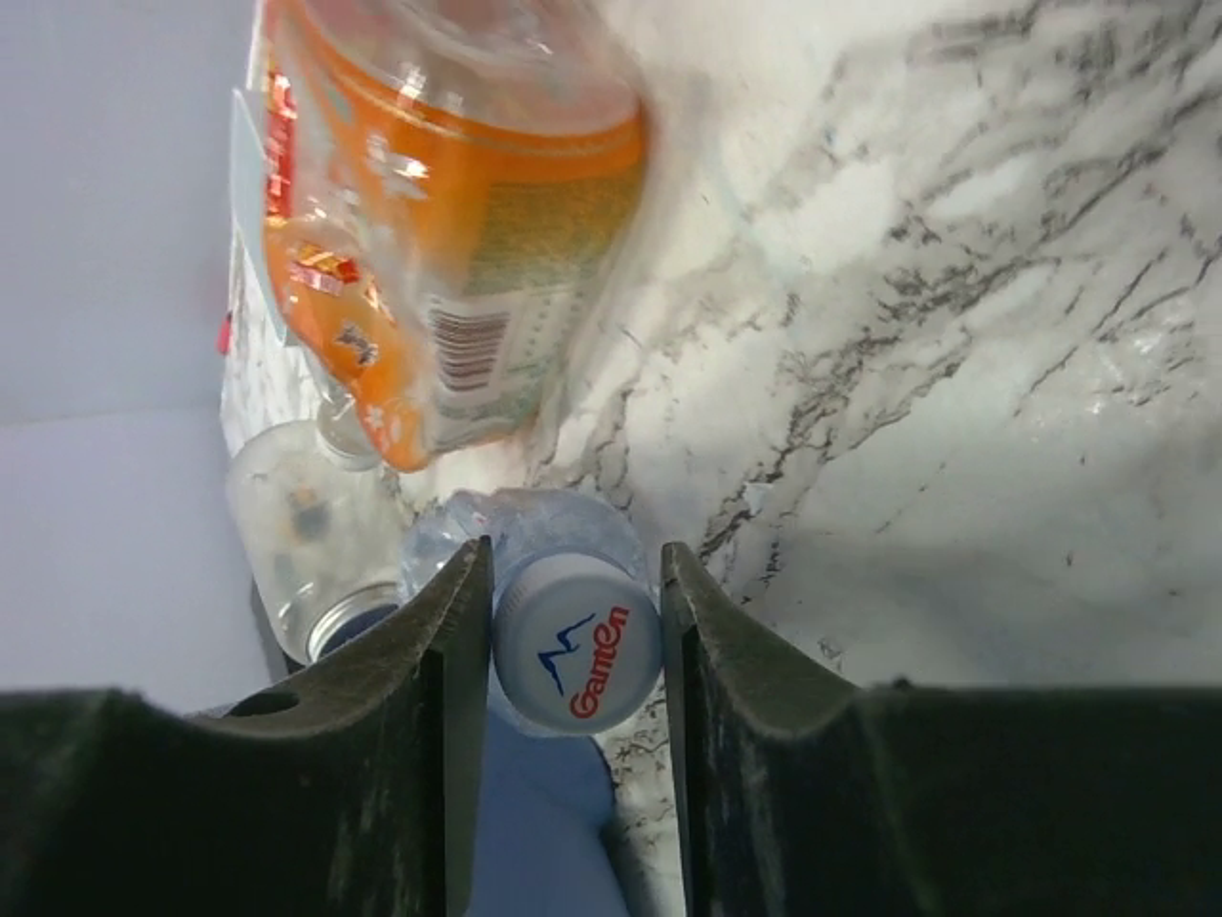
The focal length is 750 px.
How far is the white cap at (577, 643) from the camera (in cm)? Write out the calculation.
True size ≈ 3.2 cm
Edges: (577, 554), (577, 732)
Apparent size = 732 − 554 = 178 px
Depth = focal length × true size / apparent size = 750 × 3.2 / 178 = 13.5 cm
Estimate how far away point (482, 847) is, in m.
0.21
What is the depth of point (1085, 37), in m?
0.11
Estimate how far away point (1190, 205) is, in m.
0.10
